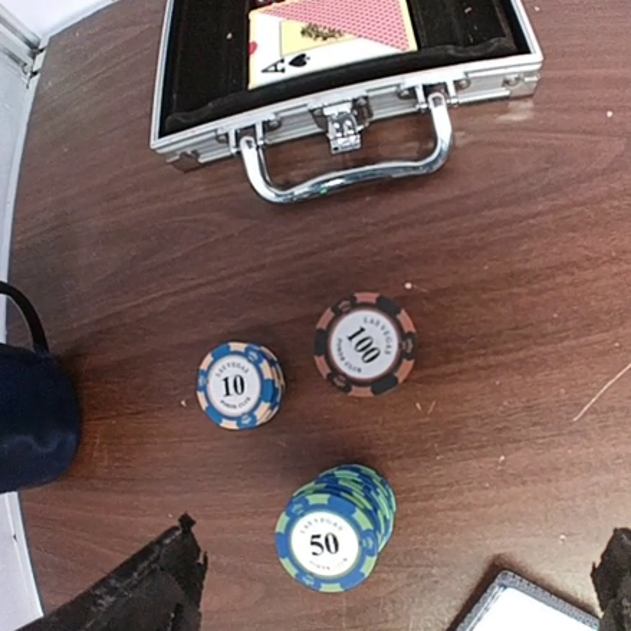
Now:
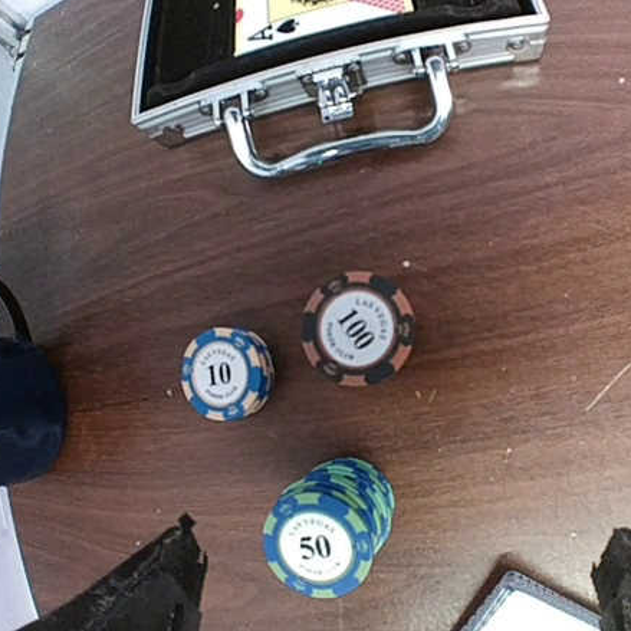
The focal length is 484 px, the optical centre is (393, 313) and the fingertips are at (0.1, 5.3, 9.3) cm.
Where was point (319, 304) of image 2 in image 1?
[330, 321]
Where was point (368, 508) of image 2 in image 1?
[373, 508]
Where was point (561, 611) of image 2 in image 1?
[553, 609]
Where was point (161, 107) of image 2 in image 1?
[179, 133]
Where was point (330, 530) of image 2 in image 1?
[338, 528]
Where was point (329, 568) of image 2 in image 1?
[337, 563]
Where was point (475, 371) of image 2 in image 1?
[471, 385]
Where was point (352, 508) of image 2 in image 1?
[359, 507]
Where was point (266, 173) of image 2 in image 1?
[278, 199]
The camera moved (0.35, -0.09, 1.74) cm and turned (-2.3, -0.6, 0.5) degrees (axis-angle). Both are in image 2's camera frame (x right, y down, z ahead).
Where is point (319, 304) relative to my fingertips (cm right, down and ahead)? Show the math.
In image 1: (330, 321)
Lens distortion: small
Corrected for the turn = (330, 321) rotated by (2.3, 0.6, -0.5) degrees = (335, 302)
Parallax in x = 335 - 319 = 16 px
Pixels from centre = 335 - 393 = -58 px
Depth = (focal length * move right - pixels from centre * move ahead) / parallax = (484 * 0.35 - (-58) * 1.74) / 16 = (169.4 - (-100.92)) / 16 = 270.32 / 16 = 16.9 cm
Right of the camera = (x - centre x) * depth / focal length = (319 - 393) * 16.9 / 484 = -2.6 cm
Down from the camera = (y - centre y) * depth / focal length = (304 - 313) * 16.9 / 484 = -0.3 cm
From the fingertips = (right, down, depth) - fingertips = (-2.6, -0.3, 16.9) - (0.1, 5.3, 9.3) = (-2.7, -5.6, 7.6) cm
Is that point where the fingertips would close? no
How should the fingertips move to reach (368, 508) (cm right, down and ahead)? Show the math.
In image 1: (373, 508)
Lens distortion: small
Corrected for the turn = (373, 508) rotated by (2.3, 0.6, -0.5) degrees = (380, 486)
Parallax in y = 486 - 508 = -22 px
Pixels from centre = 486 - 313 = 173 px
Depth = (focal length * move down - pixels from centre * move ahead) / parallax = (484 * (-0.09) - 173 * 1.74) / (-22) = (-43.56 - 301.02) / (-22) = -344.58 / (-22) = 15.7 cm
Right of the camera ~ -0.8 cm
Down from the camera ~ 6.7 cm
From the fingertips = (right, down, depth) - fingertips = (-0.8, 6.7, 15.7) - (0.1, 5.3, 9.3) = (-0.9, 1.4, 6.4) cm
Is that point where the fingertips would close? no
